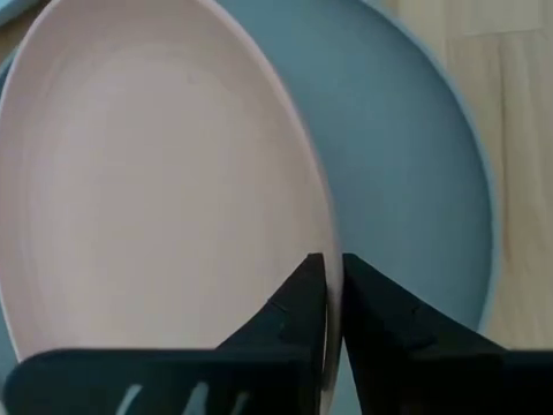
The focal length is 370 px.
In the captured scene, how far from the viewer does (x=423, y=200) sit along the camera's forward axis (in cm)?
17.7

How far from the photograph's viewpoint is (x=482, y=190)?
7.02 inches

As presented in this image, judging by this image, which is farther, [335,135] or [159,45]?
[335,135]

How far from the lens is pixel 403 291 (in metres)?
0.079

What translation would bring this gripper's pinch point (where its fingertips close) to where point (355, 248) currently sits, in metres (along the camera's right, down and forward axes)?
(0.023, 0.000, 0.071)

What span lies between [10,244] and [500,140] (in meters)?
0.238

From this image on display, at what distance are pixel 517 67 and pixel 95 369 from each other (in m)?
0.219

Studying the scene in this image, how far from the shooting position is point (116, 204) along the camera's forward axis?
0.506 ft

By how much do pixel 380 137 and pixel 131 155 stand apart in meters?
0.113

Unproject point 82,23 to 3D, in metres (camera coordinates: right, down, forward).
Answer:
(-0.072, -0.068, 0.142)

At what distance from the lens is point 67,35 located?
0.145 meters

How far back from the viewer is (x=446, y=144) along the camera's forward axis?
0.178 meters

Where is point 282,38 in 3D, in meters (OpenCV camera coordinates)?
(0.003, -0.085, 0.188)

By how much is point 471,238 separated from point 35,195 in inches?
8.02

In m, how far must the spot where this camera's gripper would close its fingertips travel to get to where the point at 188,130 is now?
0.071

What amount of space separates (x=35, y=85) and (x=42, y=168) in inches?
1.37

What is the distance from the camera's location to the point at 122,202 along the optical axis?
0.153 m

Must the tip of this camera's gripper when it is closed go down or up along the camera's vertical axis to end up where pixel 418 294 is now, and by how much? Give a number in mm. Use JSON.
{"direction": "down", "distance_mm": 22}

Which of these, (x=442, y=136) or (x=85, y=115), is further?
(x=442, y=136)

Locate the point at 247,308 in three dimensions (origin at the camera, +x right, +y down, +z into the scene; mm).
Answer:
(-10, 35, 129)

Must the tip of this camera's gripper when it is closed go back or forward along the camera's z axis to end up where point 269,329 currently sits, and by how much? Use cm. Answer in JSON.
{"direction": "back", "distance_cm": 4.6}

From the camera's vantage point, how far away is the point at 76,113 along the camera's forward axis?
0.515ft

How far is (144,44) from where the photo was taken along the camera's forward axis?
0.136 m

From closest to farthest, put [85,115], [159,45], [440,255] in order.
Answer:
[159,45] < [85,115] < [440,255]

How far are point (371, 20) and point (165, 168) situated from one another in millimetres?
126

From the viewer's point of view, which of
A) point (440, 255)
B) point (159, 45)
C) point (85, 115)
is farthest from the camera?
point (440, 255)
